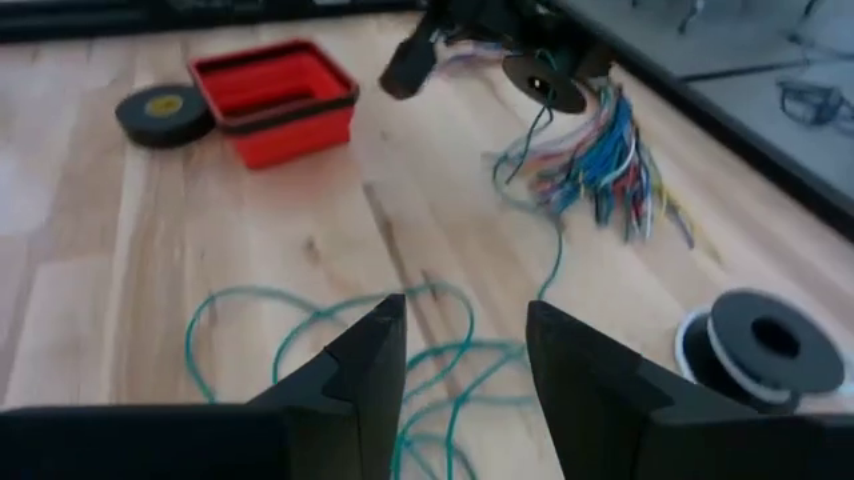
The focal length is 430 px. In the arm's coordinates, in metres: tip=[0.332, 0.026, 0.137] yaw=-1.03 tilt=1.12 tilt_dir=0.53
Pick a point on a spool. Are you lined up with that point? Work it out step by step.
Spool: pixel (757, 354)
Going straight down, the gripper lands at: (445, 478)
Gap right in the image ≈ 0.171 m
Gap up in the image ≈ 0.055 m
Image right, in the arm's axes = (cos(yaw), sin(yaw)) = (cos(-1.03), sin(-1.03)) = (0.515, -0.857)
Image up, in the arm's axes = (-sin(yaw), cos(yaw)) = (0.857, 0.515)
Move = gap right × image right + gap up × image up = 0.171 × (0.515, -0.857) + 0.055 × (0.857, 0.515) = (0.135, -0.118) m
New position = tip + move = (0.332, 0.026) + (0.135, -0.118) = (0.467, -0.092) m
Length of the move = √(0.135² + (-0.118)²) = 0.179 m
Lined up (within 0.02 m)? 0.179 ≥ 0.02, so no
